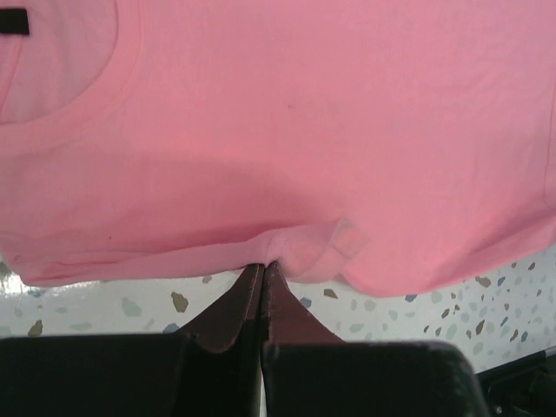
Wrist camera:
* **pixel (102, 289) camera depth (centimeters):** 25.4
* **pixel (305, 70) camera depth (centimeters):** 29.7
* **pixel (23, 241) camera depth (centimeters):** 23.1
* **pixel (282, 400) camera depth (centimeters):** 3.0
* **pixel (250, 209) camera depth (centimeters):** 29.1
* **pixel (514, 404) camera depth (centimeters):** 45.0
